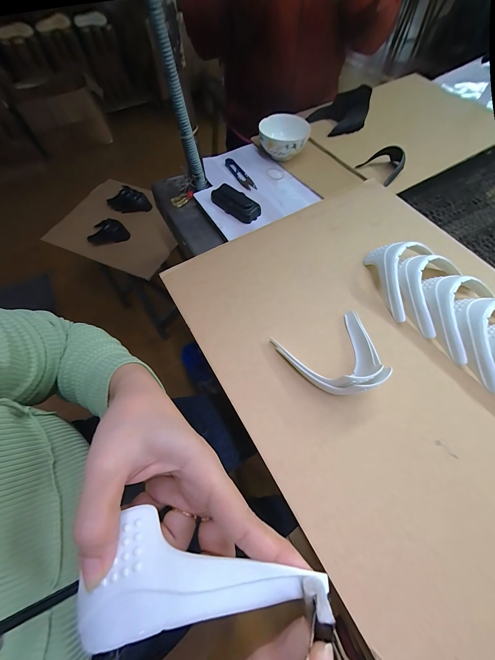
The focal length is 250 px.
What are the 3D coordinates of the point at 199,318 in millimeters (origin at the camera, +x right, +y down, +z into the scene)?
(-59, -14, 300)

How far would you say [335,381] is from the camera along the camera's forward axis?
0.757 feet

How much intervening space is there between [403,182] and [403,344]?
45.2 cm

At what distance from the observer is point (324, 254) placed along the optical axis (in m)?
0.342

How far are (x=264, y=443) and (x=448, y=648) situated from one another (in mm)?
183

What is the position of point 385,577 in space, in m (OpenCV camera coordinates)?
(0.108, 0.194, 0.193)

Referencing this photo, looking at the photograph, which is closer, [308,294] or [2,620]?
[2,620]

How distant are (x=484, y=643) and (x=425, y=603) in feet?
0.133

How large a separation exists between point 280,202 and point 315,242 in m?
0.240

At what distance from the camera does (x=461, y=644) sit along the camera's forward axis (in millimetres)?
175

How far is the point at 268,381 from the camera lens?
265mm

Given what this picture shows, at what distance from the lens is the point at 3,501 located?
15.5cm

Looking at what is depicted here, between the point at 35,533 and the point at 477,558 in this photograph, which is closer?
the point at 35,533

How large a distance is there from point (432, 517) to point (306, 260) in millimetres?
294

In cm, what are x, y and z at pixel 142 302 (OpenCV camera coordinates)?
(-56.6, -14.8, 131.9)

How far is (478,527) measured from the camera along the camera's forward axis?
20.4 centimetres

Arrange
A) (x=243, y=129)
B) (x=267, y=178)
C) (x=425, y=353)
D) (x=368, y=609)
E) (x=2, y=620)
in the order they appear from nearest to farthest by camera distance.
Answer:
(x=2, y=620) < (x=368, y=609) < (x=425, y=353) < (x=267, y=178) < (x=243, y=129)

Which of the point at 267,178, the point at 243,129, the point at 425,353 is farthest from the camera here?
the point at 243,129

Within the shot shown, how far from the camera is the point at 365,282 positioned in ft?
1.070

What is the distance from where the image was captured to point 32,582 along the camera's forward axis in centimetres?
15.1

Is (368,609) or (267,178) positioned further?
(267,178)

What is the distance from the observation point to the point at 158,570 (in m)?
0.121

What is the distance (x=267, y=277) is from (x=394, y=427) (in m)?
0.220
